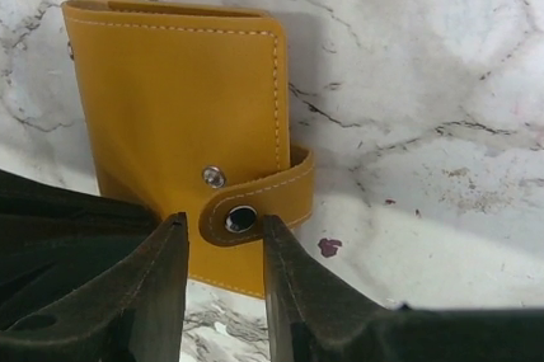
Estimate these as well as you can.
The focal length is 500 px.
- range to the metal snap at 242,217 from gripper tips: 0.7 cm.
